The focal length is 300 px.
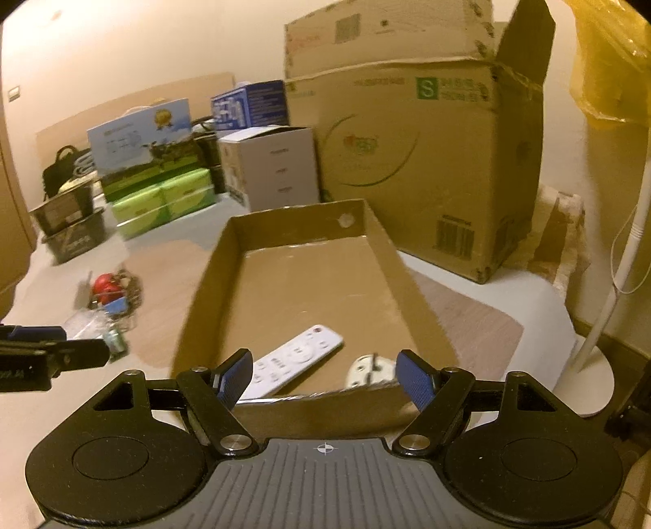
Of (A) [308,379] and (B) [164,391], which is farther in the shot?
(A) [308,379]

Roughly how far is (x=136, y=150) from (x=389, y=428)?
766 mm

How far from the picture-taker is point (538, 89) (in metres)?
0.304

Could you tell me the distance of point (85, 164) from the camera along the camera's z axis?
0.969 metres

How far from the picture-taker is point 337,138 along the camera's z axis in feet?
1.435

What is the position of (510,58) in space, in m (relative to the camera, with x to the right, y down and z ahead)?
(0.205, -0.246, 0.219)

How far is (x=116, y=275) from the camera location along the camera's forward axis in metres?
0.410

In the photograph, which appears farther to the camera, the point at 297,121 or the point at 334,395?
the point at 297,121

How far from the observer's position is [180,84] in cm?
141.7

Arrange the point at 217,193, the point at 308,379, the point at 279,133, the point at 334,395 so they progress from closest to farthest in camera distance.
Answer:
1. the point at 334,395
2. the point at 308,379
3. the point at 279,133
4. the point at 217,193

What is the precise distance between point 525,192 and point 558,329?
8.24 inches

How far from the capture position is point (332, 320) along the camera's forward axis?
0.333m

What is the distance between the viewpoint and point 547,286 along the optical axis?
33.1cm

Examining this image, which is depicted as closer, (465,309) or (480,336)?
(480,336)

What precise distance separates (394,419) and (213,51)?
2166 millimetres

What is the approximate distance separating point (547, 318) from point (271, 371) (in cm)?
32.4

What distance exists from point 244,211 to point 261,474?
19.07 inches

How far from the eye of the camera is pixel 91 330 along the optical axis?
301 millimetres

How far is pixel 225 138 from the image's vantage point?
0.474 meters

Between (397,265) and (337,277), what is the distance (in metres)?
0.099

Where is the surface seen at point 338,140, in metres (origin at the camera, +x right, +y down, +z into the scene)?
(0.023, -0.218, 0.437)

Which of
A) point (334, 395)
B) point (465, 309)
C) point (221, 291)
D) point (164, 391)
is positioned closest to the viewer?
point (164, 391)

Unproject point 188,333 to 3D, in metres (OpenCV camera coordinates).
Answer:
(-0.120, 0.046, 0.250)
